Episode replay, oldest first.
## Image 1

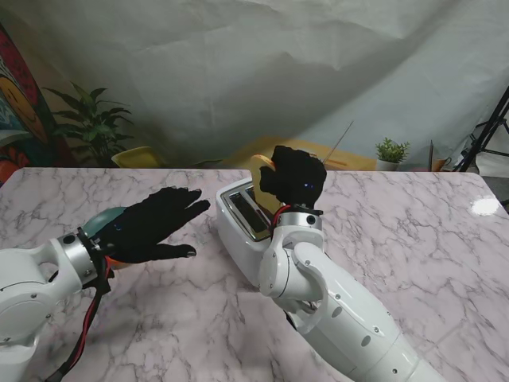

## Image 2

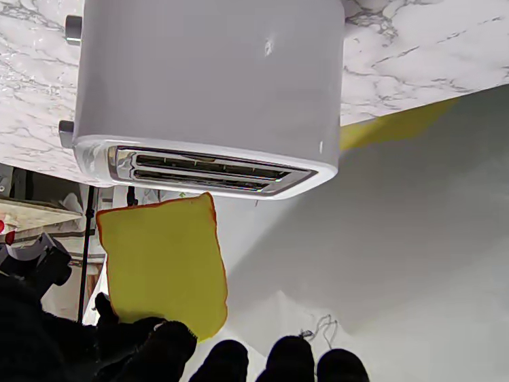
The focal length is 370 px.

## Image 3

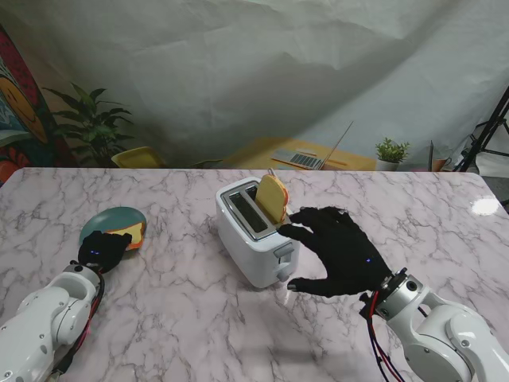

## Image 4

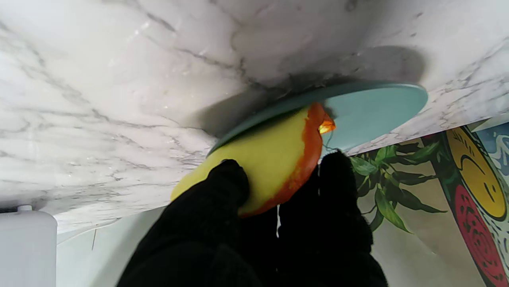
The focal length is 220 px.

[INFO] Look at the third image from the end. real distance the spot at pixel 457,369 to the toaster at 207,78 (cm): 58.5
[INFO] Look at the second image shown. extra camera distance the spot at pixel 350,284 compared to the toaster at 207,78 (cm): 48.6
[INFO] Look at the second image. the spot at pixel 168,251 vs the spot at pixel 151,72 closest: spot at pixel 151,72
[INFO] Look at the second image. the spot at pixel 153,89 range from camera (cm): 26.0
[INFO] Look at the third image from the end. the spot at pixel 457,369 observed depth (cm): 60.7
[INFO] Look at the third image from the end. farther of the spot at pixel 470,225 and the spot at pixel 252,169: spot at pixel 470,225
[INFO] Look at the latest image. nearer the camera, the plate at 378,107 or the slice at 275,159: slice
